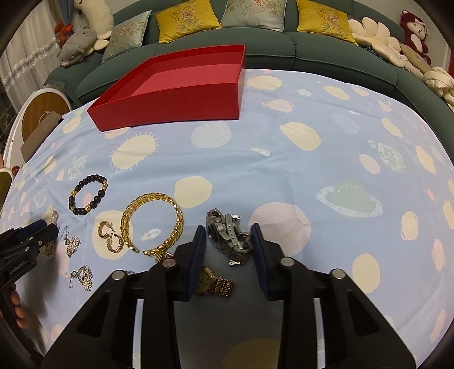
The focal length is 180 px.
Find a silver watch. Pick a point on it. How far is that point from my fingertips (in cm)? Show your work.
Where the fingertips would meet: pixel (228, 232), depth ≈ 12.9 cm
Silver watch: pixel (228, 237), depth ≈ 11.2 cm
Ahead = object depth - fingertip depth = 11.2 - 12.9 = -1.7 cm
Right of the fingertips ≈ 0.0 cm
Down from the fingertips ≈ -0.1 cm
Distance = √(ahead² + right² + down²) = √((-1.7)² + 0.0² + (-0.1)²) = 1.7 cm
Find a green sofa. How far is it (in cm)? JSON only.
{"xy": [269, 54], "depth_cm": 62.6}
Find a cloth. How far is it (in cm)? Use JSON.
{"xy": [355, 176], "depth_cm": 14.3}
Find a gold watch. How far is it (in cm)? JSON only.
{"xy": [214, 282], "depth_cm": 10.4}
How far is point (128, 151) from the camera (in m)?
0.189
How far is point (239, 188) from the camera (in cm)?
14.7
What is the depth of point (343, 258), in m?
0.104
